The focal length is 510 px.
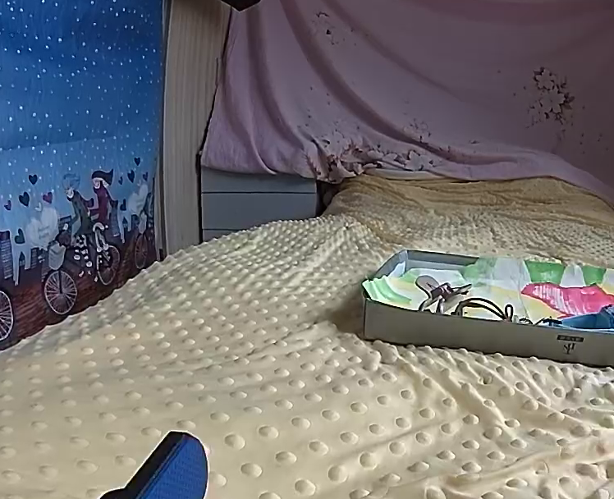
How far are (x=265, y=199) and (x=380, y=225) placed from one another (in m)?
0.737

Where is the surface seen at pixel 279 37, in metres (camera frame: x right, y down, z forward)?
(-0.135, -0.809, 1.828)

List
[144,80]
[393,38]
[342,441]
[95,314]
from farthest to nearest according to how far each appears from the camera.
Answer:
[393,38]
[144,80]
[95,314]
[342,441]

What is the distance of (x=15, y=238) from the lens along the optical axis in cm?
85.0

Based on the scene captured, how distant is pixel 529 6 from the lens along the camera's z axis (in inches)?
69.36

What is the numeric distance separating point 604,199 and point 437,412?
1396 mm

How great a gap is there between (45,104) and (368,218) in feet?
2.424

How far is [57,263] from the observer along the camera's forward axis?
3.180ft

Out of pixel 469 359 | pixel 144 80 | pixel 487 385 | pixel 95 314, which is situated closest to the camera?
pixel 487 385

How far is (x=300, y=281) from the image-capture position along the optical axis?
1.935 ft

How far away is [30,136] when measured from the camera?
88.3 cm

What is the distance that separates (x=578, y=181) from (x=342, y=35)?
106.7 cm

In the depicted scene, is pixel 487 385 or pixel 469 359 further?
pixel 469 359

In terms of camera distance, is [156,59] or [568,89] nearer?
[156,59]

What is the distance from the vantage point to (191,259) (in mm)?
672

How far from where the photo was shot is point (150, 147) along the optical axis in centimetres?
130.7

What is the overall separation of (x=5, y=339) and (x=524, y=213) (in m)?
1.251

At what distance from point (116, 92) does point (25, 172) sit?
36.0 cm

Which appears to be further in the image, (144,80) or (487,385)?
(144,80)

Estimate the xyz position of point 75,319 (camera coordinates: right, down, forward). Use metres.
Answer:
(-0.239, 0.065, 0.476)

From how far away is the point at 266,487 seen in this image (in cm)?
25.4

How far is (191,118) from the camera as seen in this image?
1666 millimetres

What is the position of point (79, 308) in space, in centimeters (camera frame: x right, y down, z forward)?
(-51.3, 11.7, 104.2)
